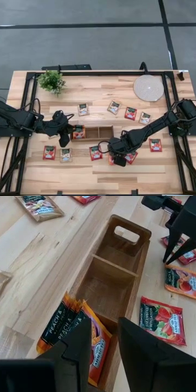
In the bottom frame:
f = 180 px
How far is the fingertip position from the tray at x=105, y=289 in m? 0.162 meters
